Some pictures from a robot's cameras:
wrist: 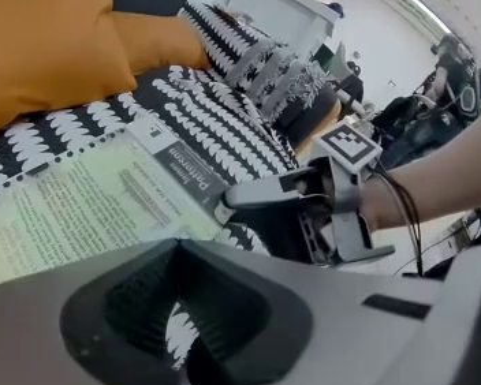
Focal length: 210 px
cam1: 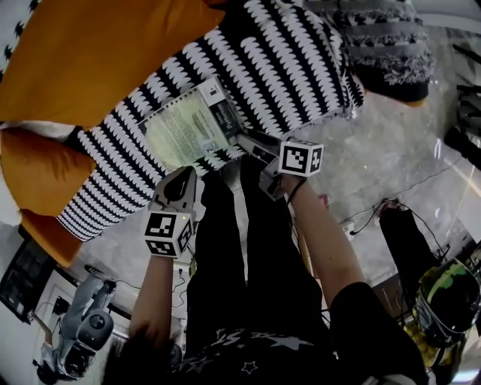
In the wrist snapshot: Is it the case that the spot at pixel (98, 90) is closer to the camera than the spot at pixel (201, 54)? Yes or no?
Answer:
Yes
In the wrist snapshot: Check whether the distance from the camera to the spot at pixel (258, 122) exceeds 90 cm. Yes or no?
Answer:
No
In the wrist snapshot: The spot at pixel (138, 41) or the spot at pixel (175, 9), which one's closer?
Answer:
spot at pixel (138, 41)
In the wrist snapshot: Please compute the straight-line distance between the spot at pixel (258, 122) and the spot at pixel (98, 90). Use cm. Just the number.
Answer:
38.1
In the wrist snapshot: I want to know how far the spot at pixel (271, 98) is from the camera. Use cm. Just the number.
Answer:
54.7
